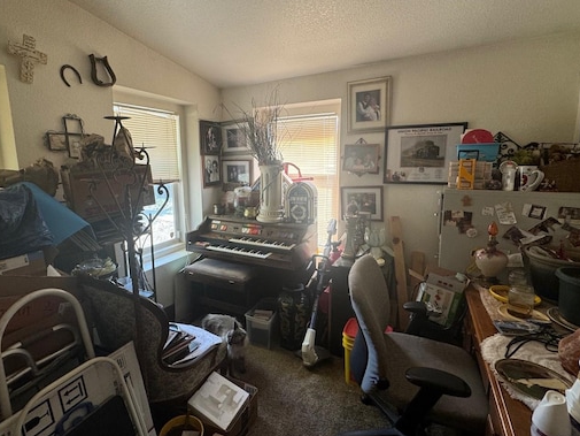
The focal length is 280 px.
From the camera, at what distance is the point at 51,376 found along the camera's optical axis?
3.26 ft

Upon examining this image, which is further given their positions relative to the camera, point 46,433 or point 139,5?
point 139,5

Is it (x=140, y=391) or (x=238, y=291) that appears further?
(x=238, y=291)

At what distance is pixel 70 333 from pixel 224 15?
1801mm

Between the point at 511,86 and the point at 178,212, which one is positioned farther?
the point at 178,212

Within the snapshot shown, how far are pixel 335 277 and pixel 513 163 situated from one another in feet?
3.99

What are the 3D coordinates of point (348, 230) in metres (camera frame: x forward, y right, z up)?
(2.25, 0.44, -0.09)

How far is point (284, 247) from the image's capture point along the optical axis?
216 centimetres

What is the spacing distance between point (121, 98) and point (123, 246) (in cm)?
115

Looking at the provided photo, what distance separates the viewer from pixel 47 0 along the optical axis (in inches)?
52.9

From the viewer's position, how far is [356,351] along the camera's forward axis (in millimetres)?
1394

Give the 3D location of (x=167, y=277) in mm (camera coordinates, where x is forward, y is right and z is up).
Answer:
(2359, -1093, -513)

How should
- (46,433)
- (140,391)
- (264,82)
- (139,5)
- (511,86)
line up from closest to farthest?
(46,433)
(140,391)
(139,5)
(511,86)
(264,82)

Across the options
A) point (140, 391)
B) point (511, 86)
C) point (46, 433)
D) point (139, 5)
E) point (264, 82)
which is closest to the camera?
point (46, 433)

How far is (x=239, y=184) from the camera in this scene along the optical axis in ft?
9.30

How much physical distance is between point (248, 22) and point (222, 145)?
4.45 ft

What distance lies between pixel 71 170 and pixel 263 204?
139 centimetres

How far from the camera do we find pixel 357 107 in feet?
7.47

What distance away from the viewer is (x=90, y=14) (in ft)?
5.08

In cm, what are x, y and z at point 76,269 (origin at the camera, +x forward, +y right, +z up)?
(143, -118, -28)

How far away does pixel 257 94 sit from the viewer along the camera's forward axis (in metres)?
2.59

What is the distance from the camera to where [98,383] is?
979 mm

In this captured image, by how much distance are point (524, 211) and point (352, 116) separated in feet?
4.27
